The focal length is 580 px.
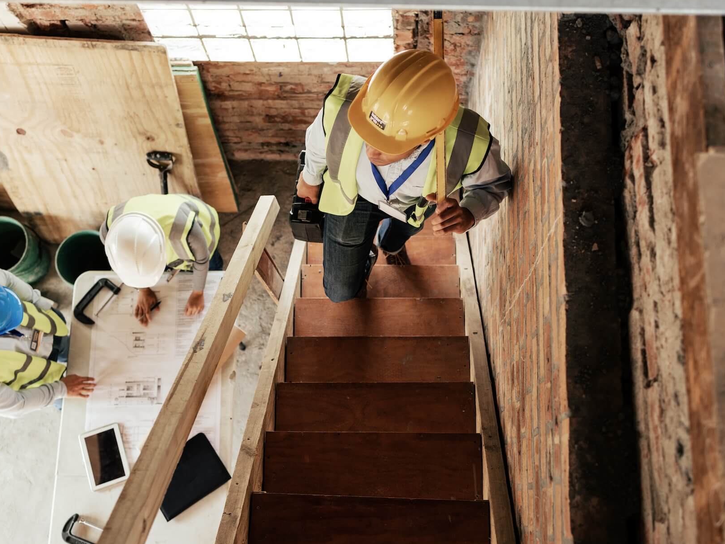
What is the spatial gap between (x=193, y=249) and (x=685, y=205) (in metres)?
3.20

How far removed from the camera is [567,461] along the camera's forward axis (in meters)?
1.71

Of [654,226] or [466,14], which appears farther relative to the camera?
[466,14]

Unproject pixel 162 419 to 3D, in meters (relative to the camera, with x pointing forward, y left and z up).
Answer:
(2.02, 0.71, -0.52)

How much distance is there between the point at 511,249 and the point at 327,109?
1.05 meters

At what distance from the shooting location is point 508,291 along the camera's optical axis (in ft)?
9.13

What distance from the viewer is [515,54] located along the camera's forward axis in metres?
2.80

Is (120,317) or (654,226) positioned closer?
(654,226)

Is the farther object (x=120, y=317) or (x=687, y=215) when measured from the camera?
(x=120, y=317)

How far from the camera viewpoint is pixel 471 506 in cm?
273

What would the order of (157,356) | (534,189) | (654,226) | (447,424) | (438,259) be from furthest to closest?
(438,259) > (157,356) > (447,424) > (534,189) > (654,226)

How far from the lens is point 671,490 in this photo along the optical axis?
143 centimetres

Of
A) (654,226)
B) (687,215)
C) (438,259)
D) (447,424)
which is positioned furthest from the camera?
(438,259)

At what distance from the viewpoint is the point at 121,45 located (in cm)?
409

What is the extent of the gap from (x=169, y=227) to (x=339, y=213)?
54.7 inches

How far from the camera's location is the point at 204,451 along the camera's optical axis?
3.70 meters

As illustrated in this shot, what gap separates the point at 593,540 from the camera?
1657mm

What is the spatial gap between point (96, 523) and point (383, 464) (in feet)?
6.11

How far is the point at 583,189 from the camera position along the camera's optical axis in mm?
1779

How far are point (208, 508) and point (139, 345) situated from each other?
1.15 meters

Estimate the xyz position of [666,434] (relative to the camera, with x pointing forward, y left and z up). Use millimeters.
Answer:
(1449, -748, -400)

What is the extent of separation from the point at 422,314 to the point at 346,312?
509 millimetres

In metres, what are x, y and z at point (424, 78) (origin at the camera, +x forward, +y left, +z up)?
(2.24, -0.24, 0.75)
